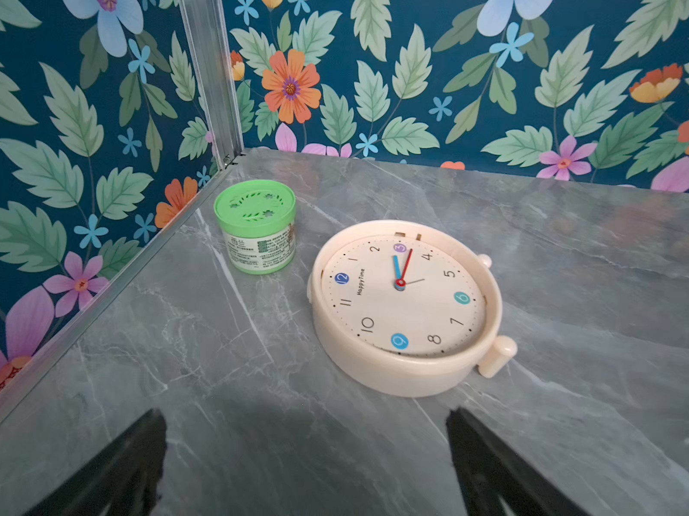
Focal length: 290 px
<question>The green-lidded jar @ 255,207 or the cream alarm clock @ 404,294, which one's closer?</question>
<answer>The cream alarm clock is nearer the lens.</answer>
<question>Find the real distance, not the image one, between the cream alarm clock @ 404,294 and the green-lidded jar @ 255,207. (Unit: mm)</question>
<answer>About 137 mm apart.</answer>
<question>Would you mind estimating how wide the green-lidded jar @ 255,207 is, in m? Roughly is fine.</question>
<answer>Approximately 0.06 m.</answer>
